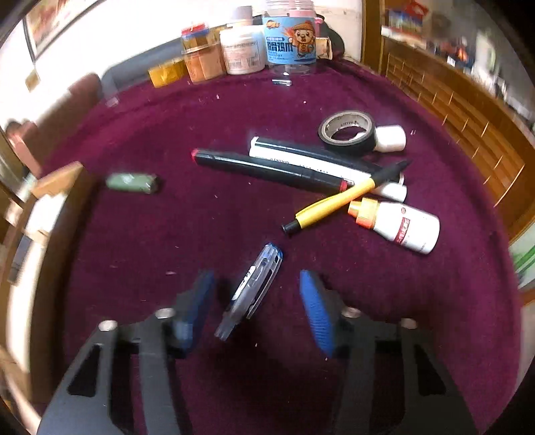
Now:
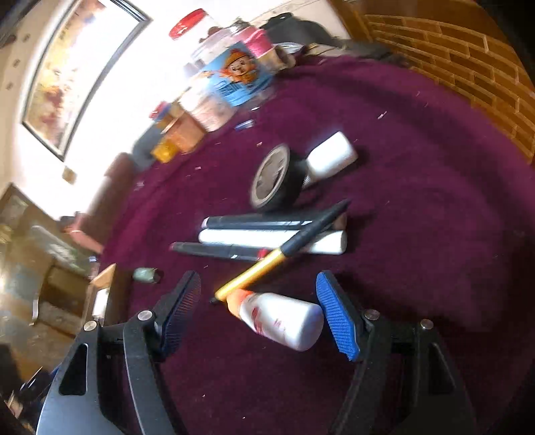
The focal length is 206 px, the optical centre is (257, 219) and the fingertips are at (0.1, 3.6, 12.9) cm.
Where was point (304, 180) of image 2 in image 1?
[376, 143]
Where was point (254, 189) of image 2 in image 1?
[323, 131]
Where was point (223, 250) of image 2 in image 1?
[290, 169]
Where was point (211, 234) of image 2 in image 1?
[267, 152]
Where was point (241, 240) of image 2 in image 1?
[313, 166]
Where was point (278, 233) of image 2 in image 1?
[355, 171]
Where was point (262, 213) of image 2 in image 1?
[334, 152]
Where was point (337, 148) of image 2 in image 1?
[397, 135]
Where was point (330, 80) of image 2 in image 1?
[373, 87]
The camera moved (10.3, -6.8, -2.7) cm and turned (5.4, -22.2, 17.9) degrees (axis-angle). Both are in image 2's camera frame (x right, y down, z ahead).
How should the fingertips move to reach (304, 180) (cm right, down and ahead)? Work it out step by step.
In image 1: (376, 143)
Lens distortion: too large to triangulate
Depth by eye ≈ 14.6 cm
Right of the camera ≈ 3.4 cm
Down from the camera ≈ -2.9 cm
Offset = (right, down, depth) − fingertips = (3.4, -2.9, 14.6) − (0.1, 3.6, 12.9) = (3.3, -6.5, 1.7) cm
Would the fingertips close on that exact spot? no
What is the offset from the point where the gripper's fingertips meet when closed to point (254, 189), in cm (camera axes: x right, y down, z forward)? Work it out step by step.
In image 1: (323, 131)
Lens distortion: large, but it mostly cancels out here
Without the rotation = (323, 131) rotated by (-5.4, 22.2, -17.9) degrees = (386, 107)
Parallax in x = 386 − 254 = 132 px
Pixels from centre = 386 − 257 = 129 px
Depth = (focal length × move right − pixels from centre × move ahead) / parallax = (206 × 10.3 − 129 × (-2.7)) / 132 = (2121.8 − (-348.3)) / 132 = 2470.1 / 132 = 18.7 cm
Right of the camera = (x − centre x) × depth / focal length = (254 − 257) × 18.7 / 206 = -0.3 cm
Down from the camera = (y − centre y) × depth / focal length = (189 − 219) × 18.7 / 206 = -2.7 cm
Offset = (right, down, depth) − fingertips = (-0.3, -2.7, 18.7) − (0.1, 3.6, 12.9) = (-0.4, -6.3, 5.8) cm
Would the fingertips close on that exact spot? no
